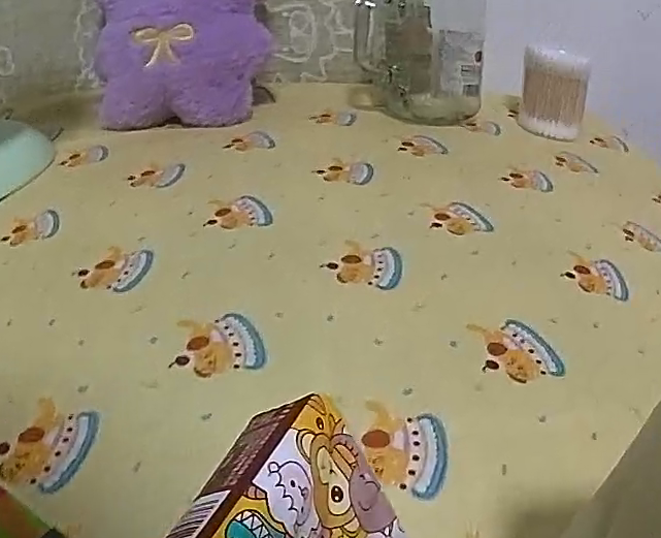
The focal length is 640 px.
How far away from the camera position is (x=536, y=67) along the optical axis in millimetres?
484

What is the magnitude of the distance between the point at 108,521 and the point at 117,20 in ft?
1.315

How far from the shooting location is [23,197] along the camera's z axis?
0.373 metres

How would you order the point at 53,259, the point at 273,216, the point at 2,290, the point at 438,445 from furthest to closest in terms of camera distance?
the point at 273,216
the point at 53,259
the point at 2,290
the point at 438,445

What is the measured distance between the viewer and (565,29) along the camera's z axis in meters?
0.580

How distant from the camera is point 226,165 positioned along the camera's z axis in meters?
0.401

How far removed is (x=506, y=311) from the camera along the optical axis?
0.887 ft

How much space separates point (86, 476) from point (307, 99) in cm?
41.8

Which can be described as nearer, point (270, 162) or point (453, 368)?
point (453, 368)

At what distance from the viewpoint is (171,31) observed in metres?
0.439

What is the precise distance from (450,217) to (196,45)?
0.229 metres

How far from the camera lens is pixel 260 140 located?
444 mm

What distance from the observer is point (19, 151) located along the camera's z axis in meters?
0.409

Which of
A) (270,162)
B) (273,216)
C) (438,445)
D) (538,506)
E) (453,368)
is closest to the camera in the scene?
(538,506)

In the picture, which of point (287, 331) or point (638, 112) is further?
point (638, 112)

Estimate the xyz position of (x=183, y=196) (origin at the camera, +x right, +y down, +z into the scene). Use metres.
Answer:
(-0.082, -0.043, 0.359)

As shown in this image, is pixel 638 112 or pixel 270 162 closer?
pixel 270 162

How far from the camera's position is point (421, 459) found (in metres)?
0.195

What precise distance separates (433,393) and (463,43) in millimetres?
335

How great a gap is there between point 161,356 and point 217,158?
0.683ft

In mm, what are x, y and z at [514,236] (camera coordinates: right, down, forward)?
(98, -21, 332)

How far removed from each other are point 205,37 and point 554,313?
1.032ft

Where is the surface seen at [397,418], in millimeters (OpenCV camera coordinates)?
(23, 49, 210)
